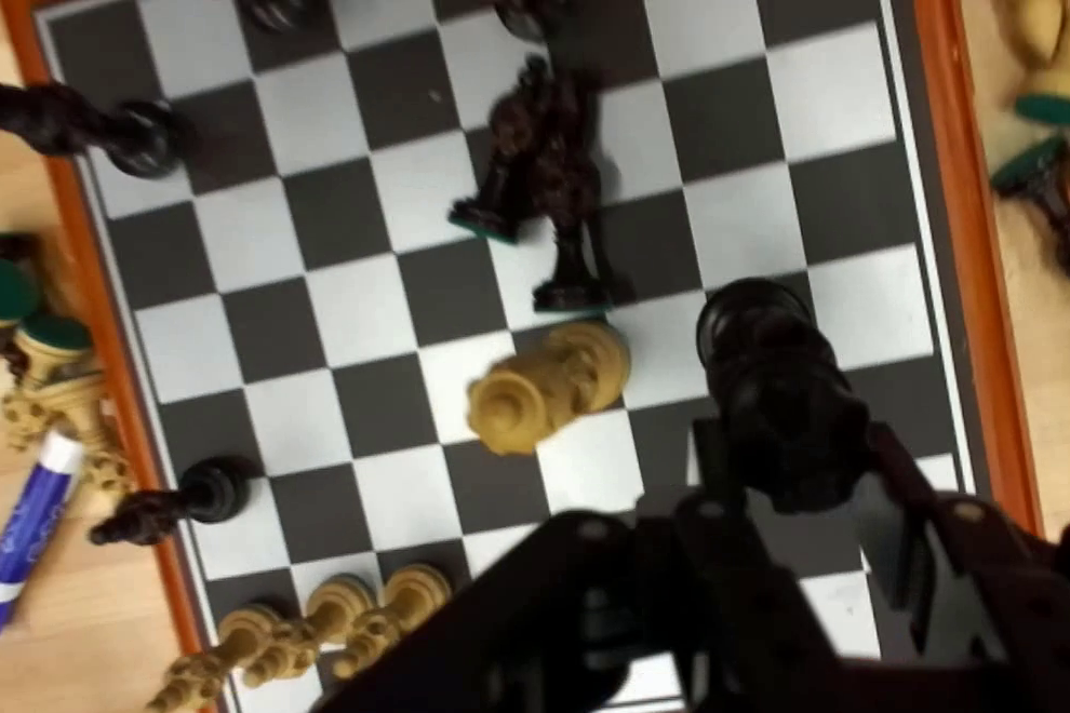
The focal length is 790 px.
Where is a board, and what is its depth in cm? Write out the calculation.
Position in the image: (304, 311)
Edge pixels: (91, 326), (987, 196)
Apparent size = sqrt((987 - 91)^2 + (326 - 196)^2) = 905 px
Actual size ≈ 37.5 cm
Depth = focal length * actual size / apparent size = 790 * 37.5 / 905 = 32.7 cm
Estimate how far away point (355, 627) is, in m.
0.289
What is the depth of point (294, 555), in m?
0.342
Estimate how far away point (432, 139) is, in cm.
31.1
